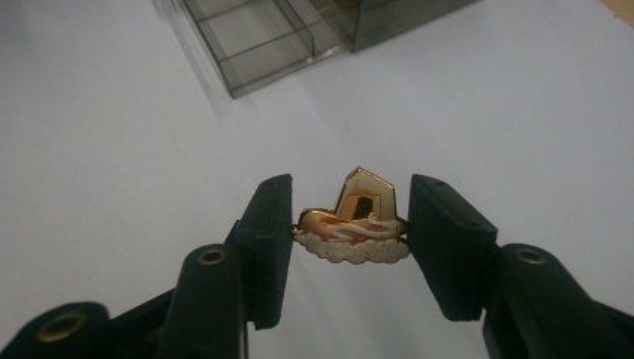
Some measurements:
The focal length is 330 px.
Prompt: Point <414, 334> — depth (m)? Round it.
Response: Looks like 0.16 metres.

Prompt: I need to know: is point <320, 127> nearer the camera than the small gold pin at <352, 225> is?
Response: No

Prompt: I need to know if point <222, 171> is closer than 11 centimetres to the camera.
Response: No

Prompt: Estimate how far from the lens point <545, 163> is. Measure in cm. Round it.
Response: Maybe 21 centimetres.

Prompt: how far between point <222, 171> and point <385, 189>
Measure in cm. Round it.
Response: Approximately 13 centimetres.

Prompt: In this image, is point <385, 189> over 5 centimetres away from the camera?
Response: Yes

